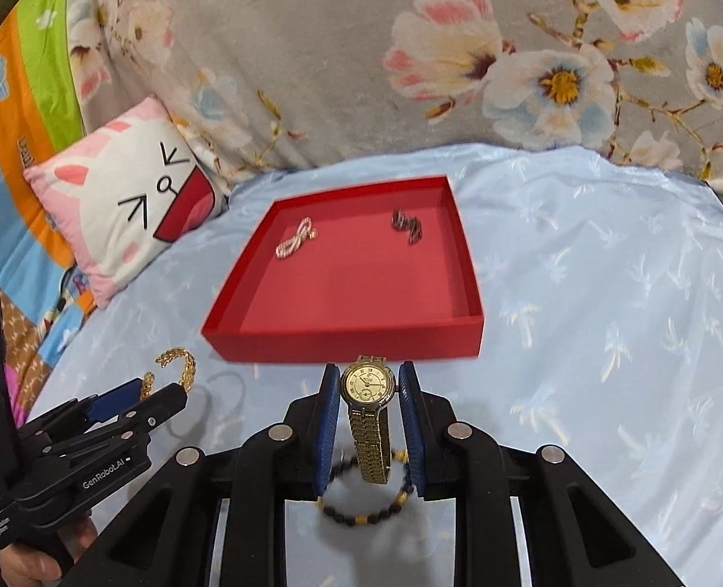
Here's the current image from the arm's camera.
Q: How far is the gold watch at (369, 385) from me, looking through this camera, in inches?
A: 4.7
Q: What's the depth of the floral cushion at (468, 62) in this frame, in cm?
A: 32.8
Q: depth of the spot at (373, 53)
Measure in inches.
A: 13.9
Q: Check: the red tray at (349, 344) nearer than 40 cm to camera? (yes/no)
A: yes
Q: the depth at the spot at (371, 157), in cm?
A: 50.0
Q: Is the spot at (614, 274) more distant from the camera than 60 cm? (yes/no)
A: no
